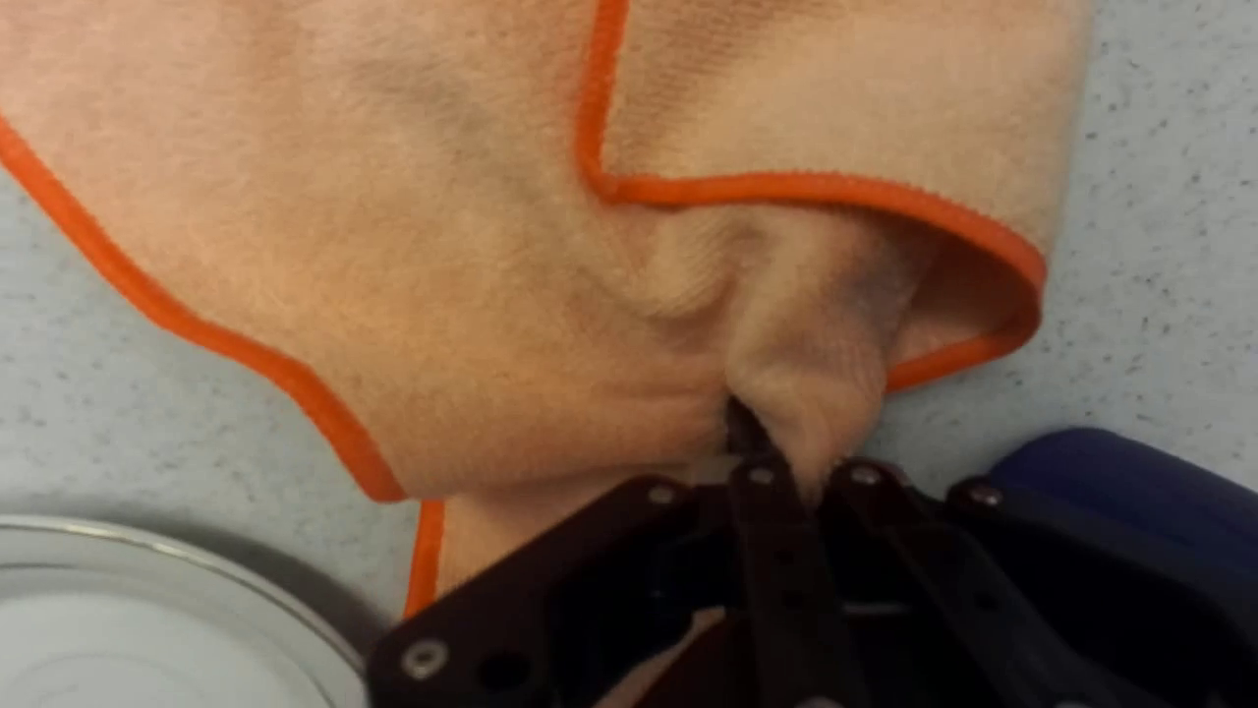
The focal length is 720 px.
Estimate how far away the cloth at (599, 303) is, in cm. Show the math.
True size: about 17.7 cm
Endpoints: (134, 303), (1039, 303)
Size in the image = 1039 - 134 = 905 px
Distance = focal length * true size / size in the image = 720 * 17.7 / 905 = 14.1 cm
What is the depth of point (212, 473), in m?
0.169
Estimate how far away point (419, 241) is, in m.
0.147
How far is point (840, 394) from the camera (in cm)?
14.1
